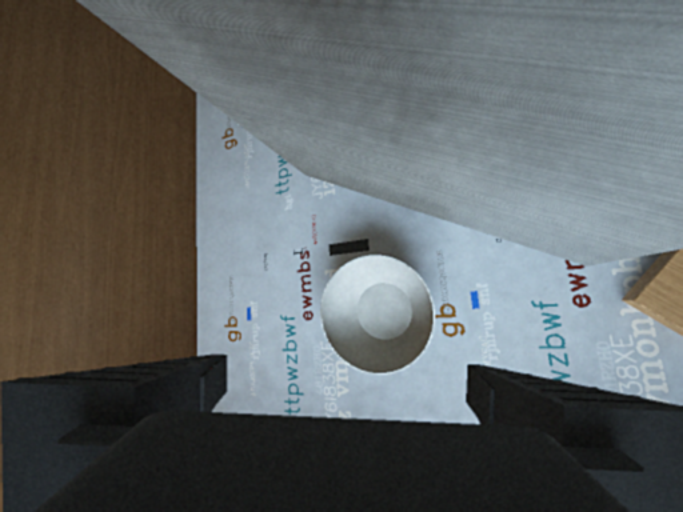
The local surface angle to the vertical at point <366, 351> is 37 degrees.
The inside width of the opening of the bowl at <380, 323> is 10.7 cm.
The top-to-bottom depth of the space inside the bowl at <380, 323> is 4.1 cm.
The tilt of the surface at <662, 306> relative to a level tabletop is 1 degree.
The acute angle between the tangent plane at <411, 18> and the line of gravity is 0 degrees.
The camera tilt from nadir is 22 degrees.
